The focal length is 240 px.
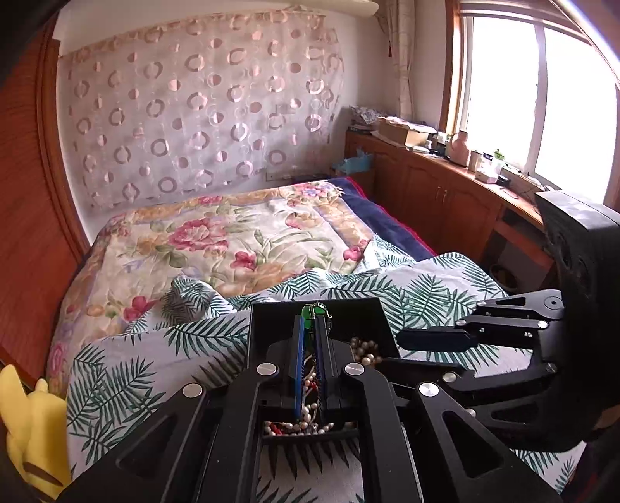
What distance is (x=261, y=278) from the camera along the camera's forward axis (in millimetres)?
727

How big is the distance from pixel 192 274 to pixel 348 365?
0.760 metres

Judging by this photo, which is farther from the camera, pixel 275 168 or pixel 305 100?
pixel 275 168

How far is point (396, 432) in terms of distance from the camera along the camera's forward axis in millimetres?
48

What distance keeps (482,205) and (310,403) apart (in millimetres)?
1319

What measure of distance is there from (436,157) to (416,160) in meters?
0.161

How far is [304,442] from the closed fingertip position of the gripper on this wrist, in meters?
0.121

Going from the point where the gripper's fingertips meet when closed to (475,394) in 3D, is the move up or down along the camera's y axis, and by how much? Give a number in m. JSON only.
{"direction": "down", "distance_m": 0.031}

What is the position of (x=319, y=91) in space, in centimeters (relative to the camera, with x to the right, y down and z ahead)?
(8.4, -141.2, 159.0)

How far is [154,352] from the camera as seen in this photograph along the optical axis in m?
0.225

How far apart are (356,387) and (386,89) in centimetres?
233.8

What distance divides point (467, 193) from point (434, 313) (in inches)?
45.84

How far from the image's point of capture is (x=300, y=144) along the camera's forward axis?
1830 mm

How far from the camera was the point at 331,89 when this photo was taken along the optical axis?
1.604 m

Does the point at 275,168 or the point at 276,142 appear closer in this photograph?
the point at 276,142

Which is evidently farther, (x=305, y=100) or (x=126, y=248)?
(x=305, y=100)

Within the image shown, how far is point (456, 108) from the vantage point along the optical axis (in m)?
1.313

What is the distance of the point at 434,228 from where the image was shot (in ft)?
4.558

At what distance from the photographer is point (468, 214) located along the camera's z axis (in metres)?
1.117

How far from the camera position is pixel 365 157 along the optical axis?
1693mm

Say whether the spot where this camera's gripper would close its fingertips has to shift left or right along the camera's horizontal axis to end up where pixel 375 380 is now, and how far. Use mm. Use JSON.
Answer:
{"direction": "right", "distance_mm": 22}

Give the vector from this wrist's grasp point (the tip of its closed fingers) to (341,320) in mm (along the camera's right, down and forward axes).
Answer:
(33, 24, 108)

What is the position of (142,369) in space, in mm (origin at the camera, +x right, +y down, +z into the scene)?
(-193, 123, 204)

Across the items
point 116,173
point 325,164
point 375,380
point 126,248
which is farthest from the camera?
point 325,164

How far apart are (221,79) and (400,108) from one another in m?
1.433

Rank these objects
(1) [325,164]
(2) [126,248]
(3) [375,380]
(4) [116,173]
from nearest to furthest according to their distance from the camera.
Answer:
(3) [375,380] → (2) [126,248] → (4) [116,173] → (1) [325,164]

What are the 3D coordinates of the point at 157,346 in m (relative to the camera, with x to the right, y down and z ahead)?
(-0.183, 0.100, 0.232)
